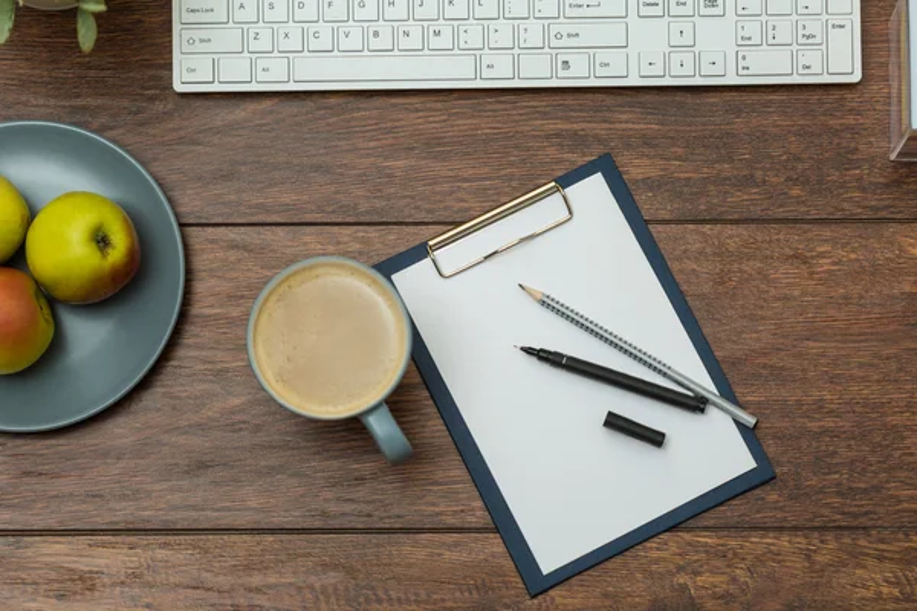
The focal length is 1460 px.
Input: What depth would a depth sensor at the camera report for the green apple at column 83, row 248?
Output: 87.5 cm.
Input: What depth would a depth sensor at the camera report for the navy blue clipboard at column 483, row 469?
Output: 92.5 cm.
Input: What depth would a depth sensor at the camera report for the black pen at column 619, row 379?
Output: 92.3 cm.
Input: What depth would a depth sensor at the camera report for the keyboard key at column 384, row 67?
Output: 93.0 cm.
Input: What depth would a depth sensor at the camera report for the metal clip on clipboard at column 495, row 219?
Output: 93.5 cm.
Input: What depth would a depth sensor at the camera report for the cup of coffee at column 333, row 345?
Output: 89.0 cm.
